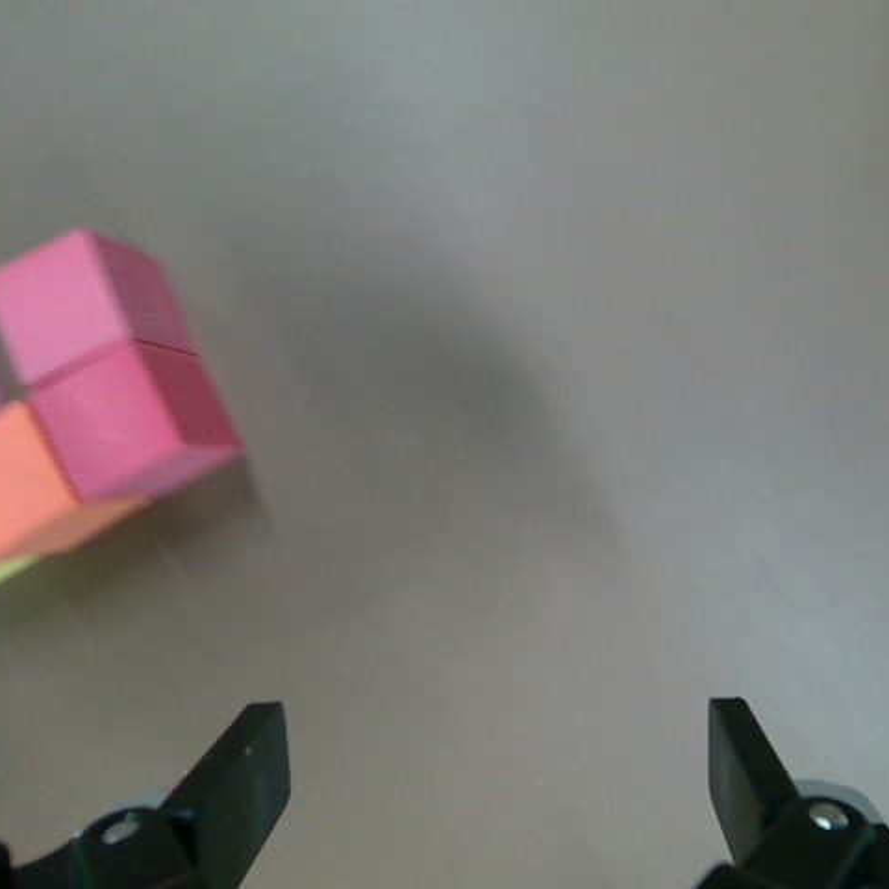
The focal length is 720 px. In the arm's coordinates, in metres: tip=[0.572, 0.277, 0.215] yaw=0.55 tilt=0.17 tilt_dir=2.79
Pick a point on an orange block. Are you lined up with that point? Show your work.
Orange block: at (13, 500)
Going straight down, the gripper lands at: (566, 566)
Gap right in the picture ≈ -0.259 m
Gap up in the picture ≈ 0.040 m
Picture right, in the arm's axes = (cos(yaw), sin(yaw)) = (cos(0.55), sin(0.55)) = (0.853, 0.523)
Picture up, in the arm's axes = (-sin(yaw), cos(yaw)) = (-0.523, 0.853)
Move = gap right × picture right + gap up × picture up = -0.259 × (0.853, 0.523) + 0.040 × (-0.523, 0.853) = (-0.242, -0.101) m
Target = tip + move = (0.572, 0.277) + (-0.242, -0.101) = (0.330, 0.176) m
Distance to move = √((-0.242)² + (-0.101)²) = 0.262 m
Lined up (within 0.02 m)? 0.262 ≥ 0.02, so no
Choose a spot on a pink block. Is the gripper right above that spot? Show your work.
Pink block: at (137, 425)
Going straight down, the gripper lands at: (566, 566)
Gap right in the picture ≈ -0.199 m
Gap up in the picture ≈ 0.076 m
Picture right, in the arm's axes = (cos(yaw), sin(yaw)) = (cos(0.55), sin(0.55)) = (0.853, 0.523)
Picture up, in the arm's axes = (-sin(yaw), cos(yaw)) = (-0.523, 0.853)
Move = gap right × picture right + gap up × picture up = -0.199 × (0.853, 0.523) + 0.076 × (-0.523, 0.853) = (-0.209, -0.039) m
Target = tip + move = (0.572, 0.277) + (-0.209, -0.039) = (0.363, 0.238) m
Distance to move = √((-0.209)² + (-0.039)²) = 0.213 m
Lined up (within 0.02 m)? 0.213 ≥ 0.02, so no
